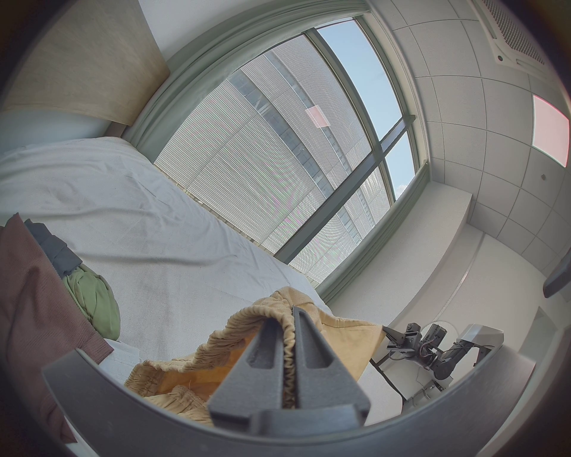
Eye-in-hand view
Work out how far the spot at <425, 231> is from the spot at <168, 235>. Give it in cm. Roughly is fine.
Close to 268 centimetres.
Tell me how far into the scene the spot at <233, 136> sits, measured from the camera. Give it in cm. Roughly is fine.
The depth is 97 centimetres.
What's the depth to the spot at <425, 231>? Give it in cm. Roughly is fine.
The camera is 170 centimetres from the spot at <425, 231>.
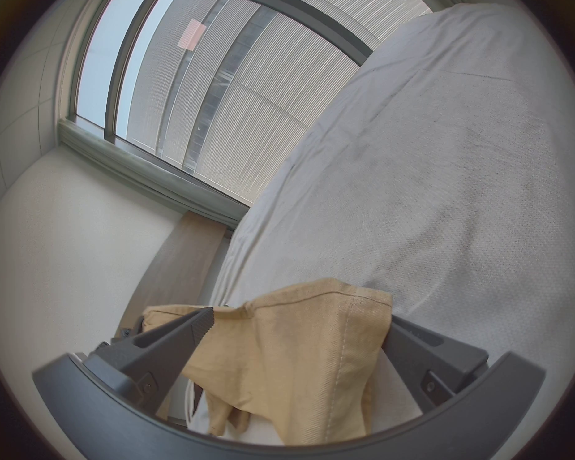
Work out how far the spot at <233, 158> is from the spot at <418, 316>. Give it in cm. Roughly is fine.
Close to 130 centimetres.
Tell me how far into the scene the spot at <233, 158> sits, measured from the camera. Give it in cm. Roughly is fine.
The depth is 112 centimetres.
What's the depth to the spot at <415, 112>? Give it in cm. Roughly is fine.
The camera is 16 centimetres from the spot at <415, 112>.
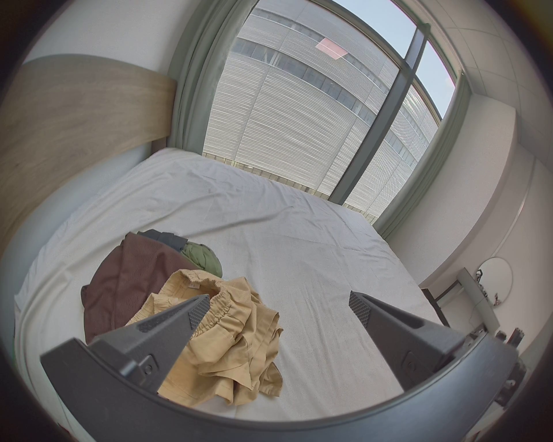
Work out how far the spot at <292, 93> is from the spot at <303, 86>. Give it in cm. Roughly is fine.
Close to 11 centimetres.
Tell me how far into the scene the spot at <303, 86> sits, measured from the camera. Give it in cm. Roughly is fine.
The depth is 90 centimetres.
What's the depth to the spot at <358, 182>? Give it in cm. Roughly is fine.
The camera is 140 centimetres from the spot at <358, 182>.
